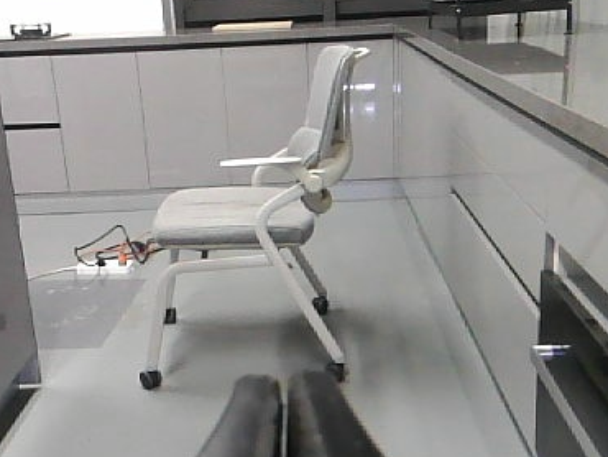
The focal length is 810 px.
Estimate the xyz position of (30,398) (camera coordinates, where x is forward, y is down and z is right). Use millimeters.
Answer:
(2129, 448, -720)

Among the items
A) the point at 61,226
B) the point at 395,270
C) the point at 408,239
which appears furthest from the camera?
the point at 61,226

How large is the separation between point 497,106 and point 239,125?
234.7 centimetres

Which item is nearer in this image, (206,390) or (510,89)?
(510,89)

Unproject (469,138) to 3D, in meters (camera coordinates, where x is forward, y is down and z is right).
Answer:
(2.058, -0.226, 0.415)

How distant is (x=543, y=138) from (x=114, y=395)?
4.282 ft

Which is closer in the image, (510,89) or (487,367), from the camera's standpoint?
(510,89)

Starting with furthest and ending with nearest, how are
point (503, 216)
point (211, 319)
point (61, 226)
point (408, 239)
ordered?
1. point (61, 226)
2. point (408, 239)
3. point (211, 319)
4. point (503, 216)

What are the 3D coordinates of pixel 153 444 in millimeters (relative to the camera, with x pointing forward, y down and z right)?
(1888, 504, -350)

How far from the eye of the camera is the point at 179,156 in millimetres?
3989

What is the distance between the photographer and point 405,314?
2.58 m

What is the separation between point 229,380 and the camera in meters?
2.19

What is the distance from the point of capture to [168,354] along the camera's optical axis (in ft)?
7.73

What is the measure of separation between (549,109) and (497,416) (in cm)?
91.3

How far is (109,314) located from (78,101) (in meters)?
1.60

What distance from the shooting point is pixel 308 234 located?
2.14m

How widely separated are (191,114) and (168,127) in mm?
133

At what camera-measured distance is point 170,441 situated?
6.211 ft

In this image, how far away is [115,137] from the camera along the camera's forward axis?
3.97 meters

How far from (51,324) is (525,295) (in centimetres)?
160.7

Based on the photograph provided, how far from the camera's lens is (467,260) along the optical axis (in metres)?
2.24

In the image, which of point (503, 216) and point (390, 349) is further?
point (390, 349)

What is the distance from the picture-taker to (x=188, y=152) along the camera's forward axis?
3979 millimetres
